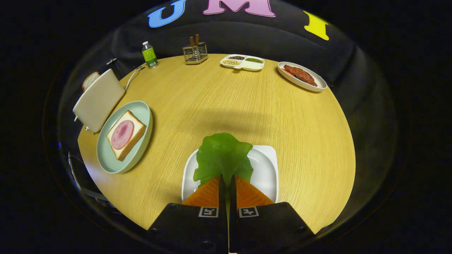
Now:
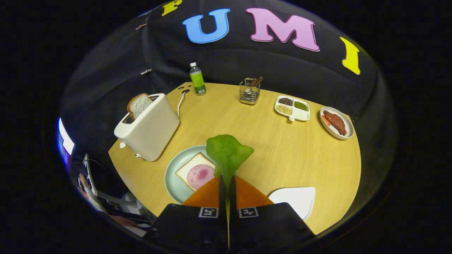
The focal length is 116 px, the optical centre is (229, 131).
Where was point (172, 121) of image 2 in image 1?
[117, 91]
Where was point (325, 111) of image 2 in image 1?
[285, 65]
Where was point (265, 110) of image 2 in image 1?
[211, 66]
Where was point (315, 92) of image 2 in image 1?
[276, 53]
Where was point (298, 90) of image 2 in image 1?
[256, 52]
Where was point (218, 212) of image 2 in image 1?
on the gripper
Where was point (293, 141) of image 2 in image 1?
[236, 89]
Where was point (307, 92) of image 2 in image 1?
[266, 54]
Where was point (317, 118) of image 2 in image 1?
[275, 70]
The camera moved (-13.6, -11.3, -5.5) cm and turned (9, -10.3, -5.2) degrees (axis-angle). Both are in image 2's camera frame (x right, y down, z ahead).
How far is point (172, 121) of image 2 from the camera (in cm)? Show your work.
Same point in image 1: (117, 91)
Lens distortion: too large to triangulate
Estimated depth ≈ 38.6 cm
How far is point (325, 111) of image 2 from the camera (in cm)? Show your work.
Same point in image 1: (285, 65)
Lens distortion: too large to triangulate
Estimated depth ≈ 39.0 cm
